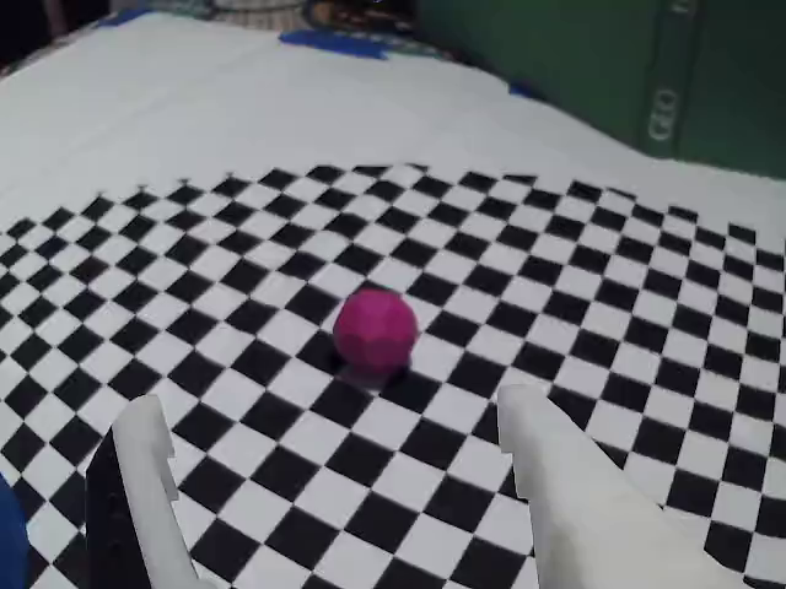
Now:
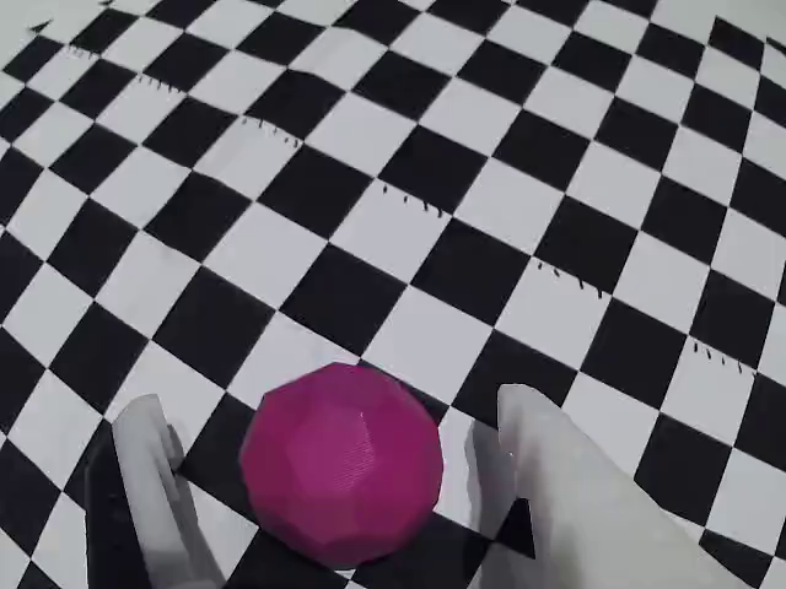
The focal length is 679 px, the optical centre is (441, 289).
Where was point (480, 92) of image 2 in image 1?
[437, 223]
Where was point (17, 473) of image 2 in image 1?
[199, 362]
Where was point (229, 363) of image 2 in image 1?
[320, 318]
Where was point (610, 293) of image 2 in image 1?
[499, 297]
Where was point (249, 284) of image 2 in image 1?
[329, 291]
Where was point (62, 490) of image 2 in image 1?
[227, 367]
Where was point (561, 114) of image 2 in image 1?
[478, 231]
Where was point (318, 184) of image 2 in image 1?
[360, 257]
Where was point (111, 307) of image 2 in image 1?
[258, 299]
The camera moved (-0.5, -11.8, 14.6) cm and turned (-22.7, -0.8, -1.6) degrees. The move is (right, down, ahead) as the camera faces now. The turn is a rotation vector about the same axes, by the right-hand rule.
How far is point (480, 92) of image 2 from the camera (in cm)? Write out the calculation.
Same point in image 1: (437, 223)
Lens distortion: too large to triangulate
Estimated depth ≈ 17.0 cm
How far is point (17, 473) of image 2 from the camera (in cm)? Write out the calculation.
Same point in image 1: (199, 362)
Lens distortion: too large to triangulate
Estimated depth ≈ 11.4 cm
